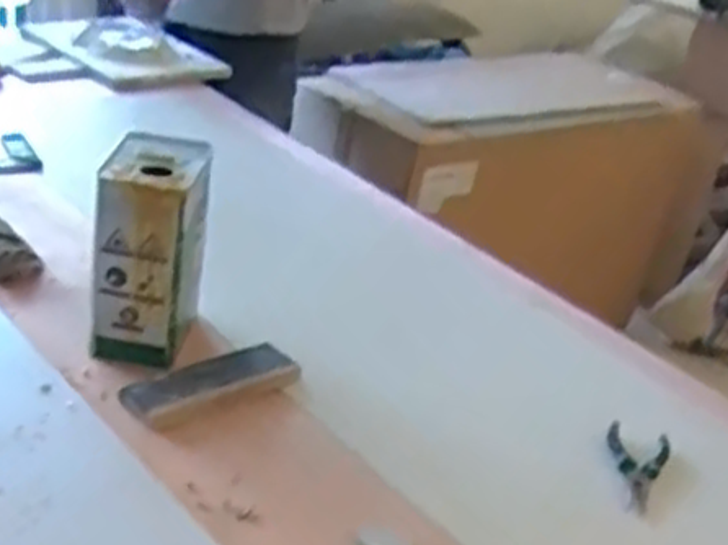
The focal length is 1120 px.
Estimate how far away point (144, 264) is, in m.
1.28
